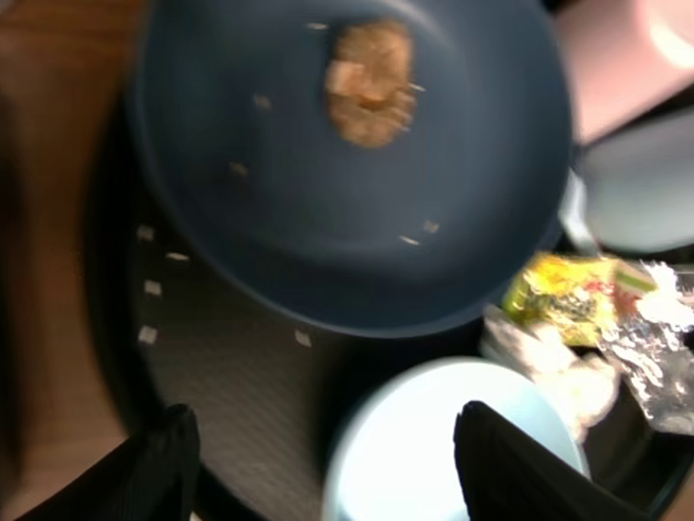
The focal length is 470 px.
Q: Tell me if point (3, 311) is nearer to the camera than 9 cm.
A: no
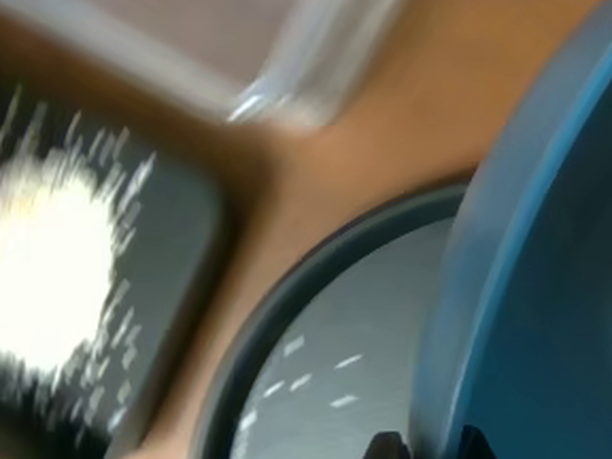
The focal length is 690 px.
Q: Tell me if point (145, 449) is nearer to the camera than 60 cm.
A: yes
